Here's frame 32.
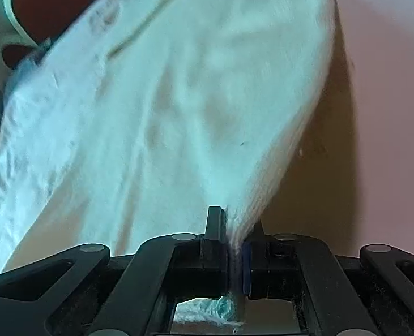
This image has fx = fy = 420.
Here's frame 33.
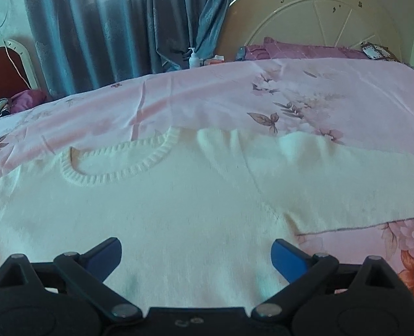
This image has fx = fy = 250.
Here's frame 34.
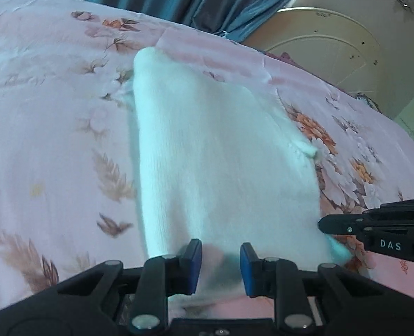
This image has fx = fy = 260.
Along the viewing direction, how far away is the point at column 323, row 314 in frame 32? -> The estimated depth of the point at column 323, row 314 in frame 32 from the camera is 0.066 metres.
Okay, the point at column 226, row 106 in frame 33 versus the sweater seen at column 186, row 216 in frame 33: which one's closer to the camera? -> Looking at the point at column 226, row 106 in frame 33 and the sweater seen at column 186, row 216 in frame 33, what sits nearer the lens is the sweater seen at column 186, row 216 in frame 33.
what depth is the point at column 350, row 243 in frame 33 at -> The point at column 350, row 243 in frame 33 sits 0.201 metres from the camera.
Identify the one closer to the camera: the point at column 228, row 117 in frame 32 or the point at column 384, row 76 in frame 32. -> Out of the point at column 228, row 117 in frame 32 and the point at column 384, row 76 in frame 32, closest to the camera is the point at column 384, row 76 in frame 32.
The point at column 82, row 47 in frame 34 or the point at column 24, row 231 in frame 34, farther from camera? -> Of the point at column 82, row 47 in frame 34 and the point at column 24, row 231 in frame 34, the one sitting further away is the point at column 82, row 47 in frame 34.
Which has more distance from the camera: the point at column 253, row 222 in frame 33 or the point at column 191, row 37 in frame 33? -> Between the point at column 191, row 37 in frame 33 and the point at column 253, row 222 in frame 33, the one lying at greater depth is the point at column 191, row 37 in frame 33.
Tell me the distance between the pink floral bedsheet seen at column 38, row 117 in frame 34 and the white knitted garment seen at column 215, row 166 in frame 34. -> In the real scene, the pink floral bedsheet seen at column 38, row 117 in frame 34 and the white knitted garment seen at column 215, row 166 in frame 34 are separated by 0.163 metres, point to point.
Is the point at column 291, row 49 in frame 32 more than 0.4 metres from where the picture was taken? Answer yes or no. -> No.
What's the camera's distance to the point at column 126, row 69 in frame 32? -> Looking through the camera, the point at column 126, row 69 in frame 32 is about 0.502 metres away.
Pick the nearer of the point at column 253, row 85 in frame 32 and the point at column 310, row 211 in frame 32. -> For the point at column 253, row 85 in frame 32 versus the point at column 310, row 211 in frame 32, closer to the camera is the point at column 310, row 211 in frame 32.
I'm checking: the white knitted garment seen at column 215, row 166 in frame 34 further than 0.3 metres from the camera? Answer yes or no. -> No.
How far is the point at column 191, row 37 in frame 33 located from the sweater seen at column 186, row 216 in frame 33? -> The distance from the point at column 191, row 37 in frame 33 to the sweater seen at column 186, row 216 in frame 33 is 1.434 metres.
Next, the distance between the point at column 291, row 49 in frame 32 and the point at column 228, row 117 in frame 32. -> The distance separating the point at column 291, row 49 in frame 32 and the point at column 228, row 117 in frame 32 is roughly 0.060 metres.
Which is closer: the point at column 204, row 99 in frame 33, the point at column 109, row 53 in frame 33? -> Comparing how far the point at column 204, row 99 in frame 33 and the point at column 109, row 53 in frame 33 are from the camera, the nearer is the point at column 204, row 99 in frame 33.
